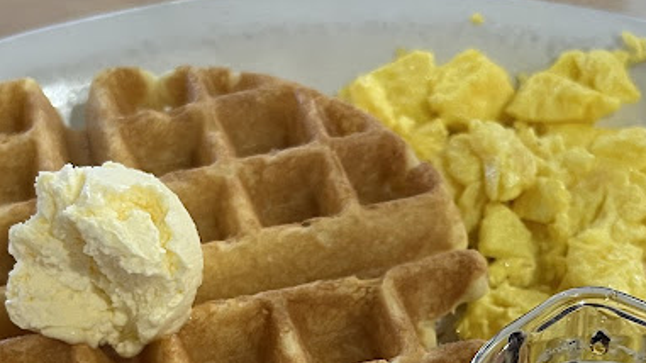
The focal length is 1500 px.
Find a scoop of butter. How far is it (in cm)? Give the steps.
Pixel: (104, 258)
Endpoints: (11, 272), (200, 246)
Apparent size = sqrt((200 - 11)^2 + (272 - 246)^2) = 191 px
True size: about 4.2 cm
Depth = focal length * true size / apparent size = 1500 * 4.2 / 191 = 33.0 cm
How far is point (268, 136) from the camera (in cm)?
40.9
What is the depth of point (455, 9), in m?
0.45
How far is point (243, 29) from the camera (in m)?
0.45
